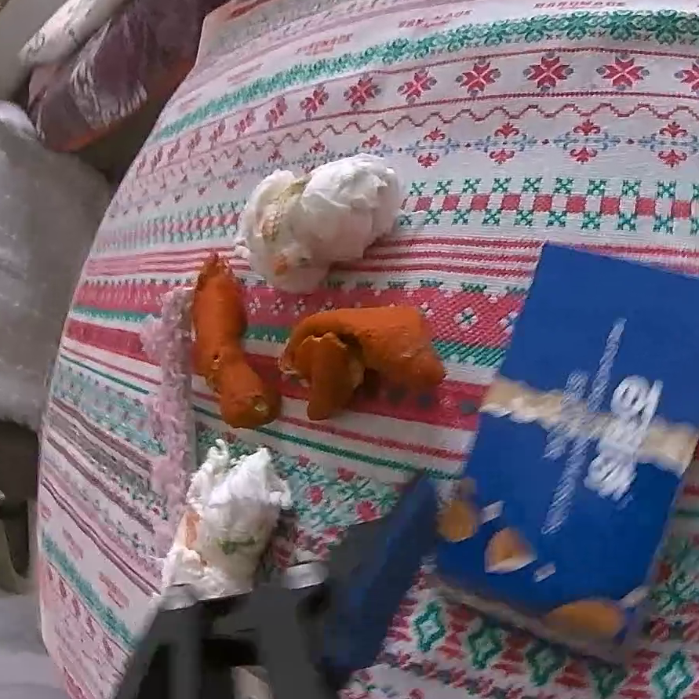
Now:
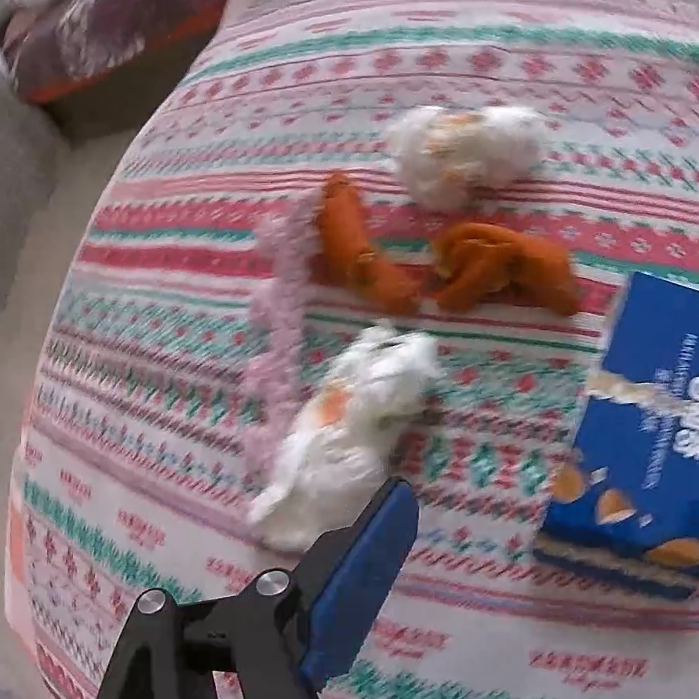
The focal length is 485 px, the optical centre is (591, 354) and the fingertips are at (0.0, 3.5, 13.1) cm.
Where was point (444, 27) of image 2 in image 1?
[337, 56]
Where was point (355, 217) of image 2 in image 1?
[216, 314]
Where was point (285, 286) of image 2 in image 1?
[169, 389]
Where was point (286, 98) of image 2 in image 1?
[202, 165]
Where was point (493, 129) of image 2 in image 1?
[311, 199]
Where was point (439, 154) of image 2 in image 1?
[269, 237]
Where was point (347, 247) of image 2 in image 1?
[207, 350]
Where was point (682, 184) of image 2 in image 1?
[580, 220]
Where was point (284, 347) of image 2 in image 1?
[174, 452]
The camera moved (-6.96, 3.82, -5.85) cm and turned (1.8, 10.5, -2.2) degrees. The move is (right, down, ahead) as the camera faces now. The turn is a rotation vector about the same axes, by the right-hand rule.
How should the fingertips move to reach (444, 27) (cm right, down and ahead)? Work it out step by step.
Same point in image 1: (337, 56)
Lens distortion: too large to triangulate
Estimated depth ≈ 22.3 cm
Right of the camera ≈ -8.4 cm
Down from the camera ≈ -18.9 cm
From the fingertips = (right, down, depth) − fingertips = (-8.4, -18.9, 22.3) − (0.0, 3.5, 13.1) = (-8.4, -22.4, 9.2) cm
If I closed now, would that point be between the fingertips? no
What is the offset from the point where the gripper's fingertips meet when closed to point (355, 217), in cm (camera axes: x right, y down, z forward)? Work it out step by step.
Same point in image 1: (216, 314)
Lens distortion: too large to triangulate
Estimated depth ≈ 17.4 cm
Right of the camera ≈ -9.5 cm
Down from the camera ≈ -5.5 cm
From the fingertips = (right, down, depth) − fingertips = (-9.5, -5.5, 17.4) − (0.0, 3.5, 13.1) = (-9.5, -9.0, 4.3) cm
If I closed now, would that point be between the fingertips? no
